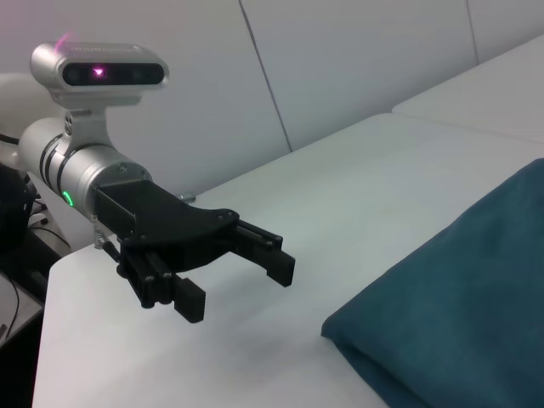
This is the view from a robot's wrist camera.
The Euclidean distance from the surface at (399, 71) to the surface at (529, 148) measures 16 in.
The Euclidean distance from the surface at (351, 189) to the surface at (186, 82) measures 14 in.
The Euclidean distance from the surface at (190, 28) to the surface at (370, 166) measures 14 in.
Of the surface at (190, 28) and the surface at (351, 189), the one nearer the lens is the surface at (351, 189).
